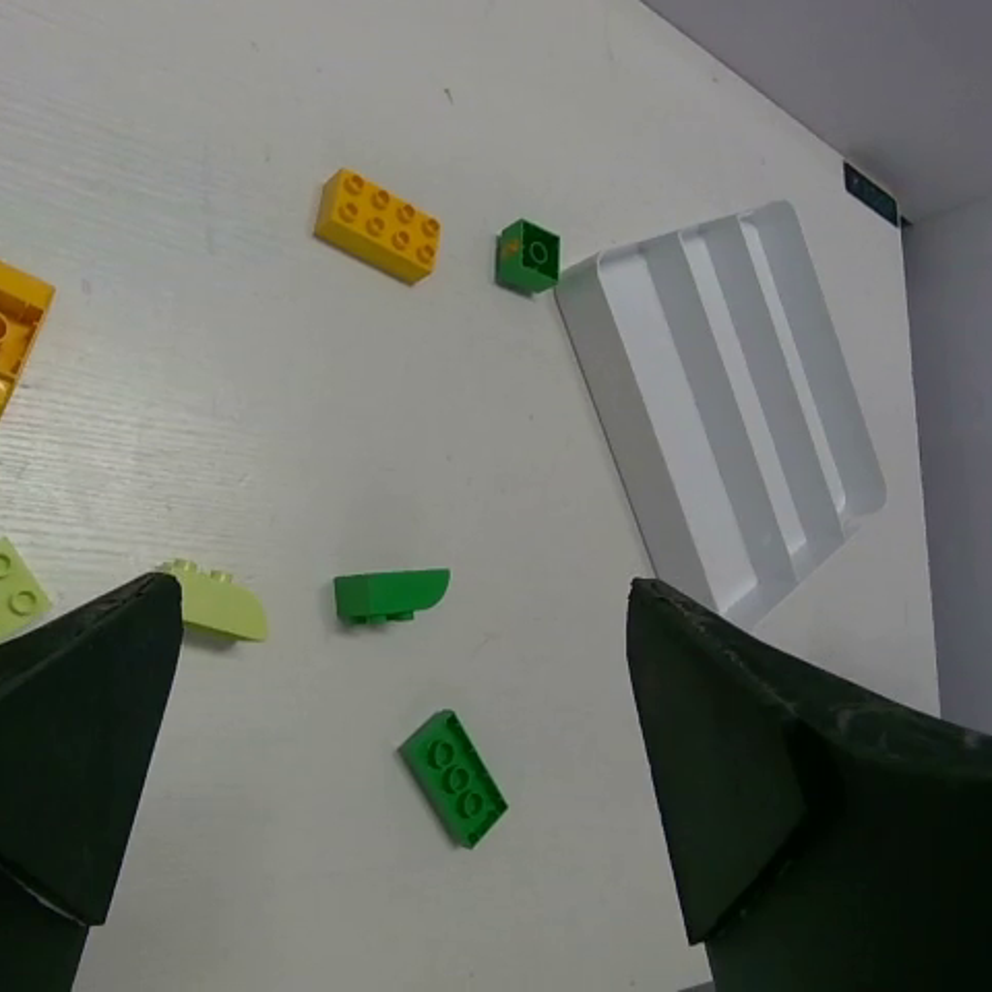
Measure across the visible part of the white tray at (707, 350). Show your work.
Physical span ≈ 27.6 cm
Edge pixels: (669, 235), (788, 592)
Apparent span = sqrt((788 - 669)^2 + (592 - 235)^2) = 376 px
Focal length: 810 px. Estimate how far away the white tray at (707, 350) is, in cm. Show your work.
Depth = focal length * physical span / apparent span = 810 * 27.6 / 376 = 59.5 cm
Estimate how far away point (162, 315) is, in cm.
36.3
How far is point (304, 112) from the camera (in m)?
0.423
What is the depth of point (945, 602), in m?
0.810
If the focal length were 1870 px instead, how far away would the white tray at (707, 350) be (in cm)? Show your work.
Depth = focal length * physical span / apparent span = 1870 * 27.6 / 376 = 137.3 cm
